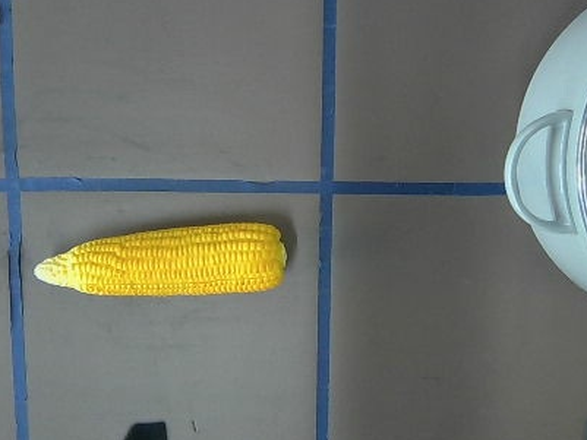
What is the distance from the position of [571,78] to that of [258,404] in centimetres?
33.9

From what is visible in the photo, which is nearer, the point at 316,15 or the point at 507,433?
the point at 316,15

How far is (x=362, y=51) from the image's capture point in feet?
1.641

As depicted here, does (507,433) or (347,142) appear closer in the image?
(347,142)

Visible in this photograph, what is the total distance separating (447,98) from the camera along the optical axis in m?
0.503

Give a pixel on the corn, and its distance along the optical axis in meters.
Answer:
[164, 260], 0.486 meters

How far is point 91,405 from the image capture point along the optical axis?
0.554m

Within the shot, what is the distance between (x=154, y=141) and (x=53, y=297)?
0.148 metres

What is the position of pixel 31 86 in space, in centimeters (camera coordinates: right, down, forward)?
(-19.7, -10.0, 51.3)

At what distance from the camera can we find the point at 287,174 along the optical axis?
518 millimetres

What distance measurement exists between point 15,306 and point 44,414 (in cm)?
9.1

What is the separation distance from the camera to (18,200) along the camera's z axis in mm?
528

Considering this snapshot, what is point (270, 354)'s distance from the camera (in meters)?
0.542

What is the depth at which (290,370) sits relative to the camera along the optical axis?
54.4 centimetres

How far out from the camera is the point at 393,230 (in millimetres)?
522

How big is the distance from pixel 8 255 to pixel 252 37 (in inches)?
9.98

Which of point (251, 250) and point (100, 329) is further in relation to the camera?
point (100, 329)

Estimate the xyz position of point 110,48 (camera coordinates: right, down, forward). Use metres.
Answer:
(-0.137, -0.128, 0.506)
